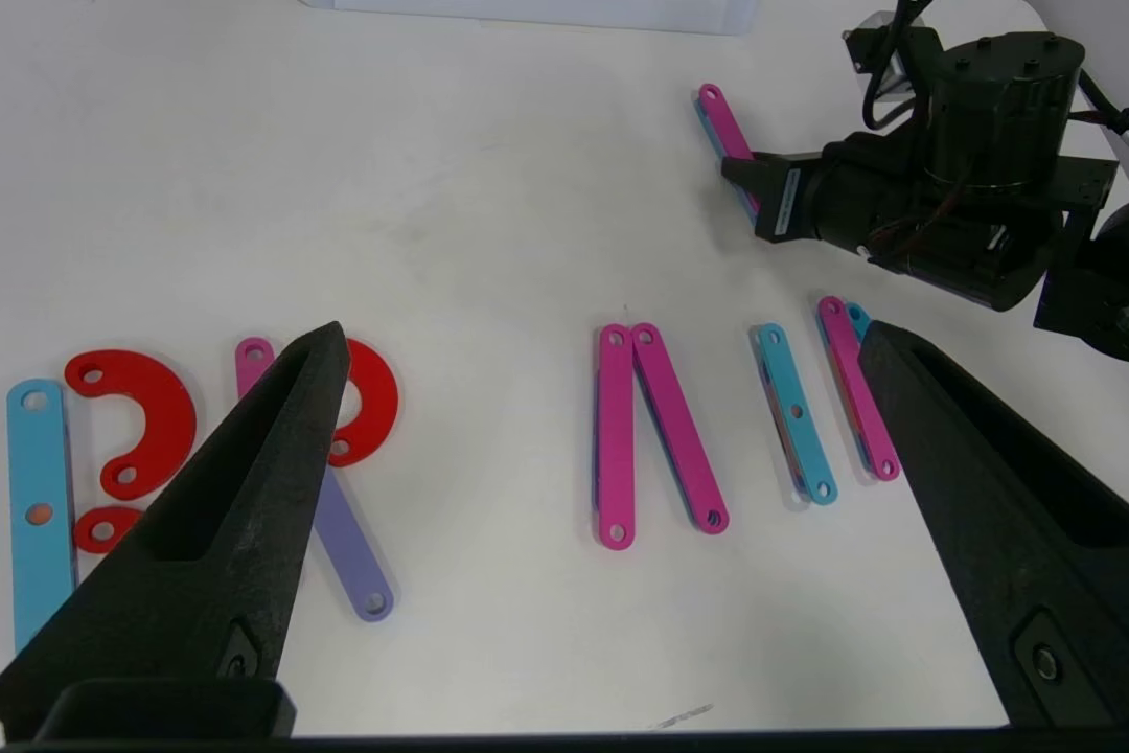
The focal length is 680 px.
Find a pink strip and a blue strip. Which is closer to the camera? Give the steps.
Pink strip: pixel (841, 338), depth ≈ 45.6 cm
Blue strip: pixel (37, 425), depth ≈ 28.8 cm
Comparison: 28.8 < 45.6
Answer: blue strip
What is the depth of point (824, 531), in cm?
41.0
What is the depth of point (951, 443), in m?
0.10
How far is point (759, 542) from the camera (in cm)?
39.4
